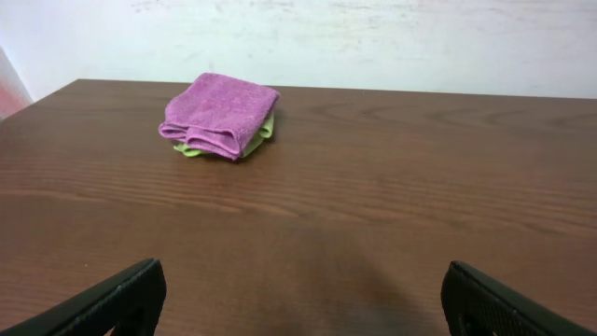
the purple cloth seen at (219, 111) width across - 12.8 cm.
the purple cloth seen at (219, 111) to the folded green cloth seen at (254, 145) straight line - 6.3 cm.
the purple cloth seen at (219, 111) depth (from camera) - 39.9 cm.
